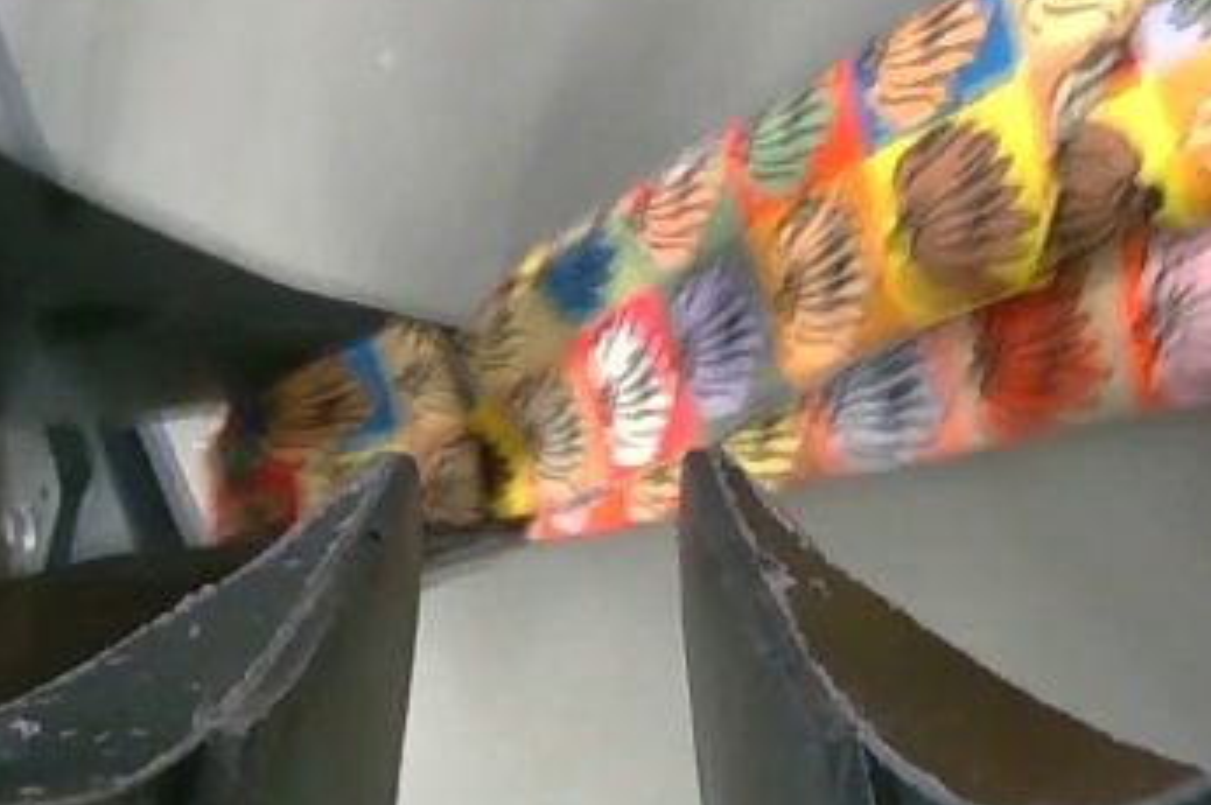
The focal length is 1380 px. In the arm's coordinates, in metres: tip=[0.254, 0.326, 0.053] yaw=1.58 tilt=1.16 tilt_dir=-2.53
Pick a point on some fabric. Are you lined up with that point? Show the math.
Fabric: pixel (1153, 169)
Where the gripper would land if lowered straight down: (775, 456)
Gap right in the image ≈ 0.054 m
Gap up in the image ≈ 0.033 m
Image right, in the arm's axes = (cos(yaw), sin(yaw)) = (cos(1.58), sin(1.58)) = (-0.009, 1.000)
Image up, in the arm's axes = (-sin(yaw), cos(yaw)) = (-1.000, -0.009)
Move = gap right × image right + gap up × image up = 0.054 × (-0.009, 1.000) + 0.033 × (-1.000, -0.009) = (-0.033, 0.054) m
Target = tip + move = (0.254, 0.326) + (-0.033, 0.054) = (0.221, 0.380) m
Length of the move = √((-0.033)² + 0.054²) = 0.063 m
Lined up (within 0.02 m)? 0.063 ≥ 0.02, so no
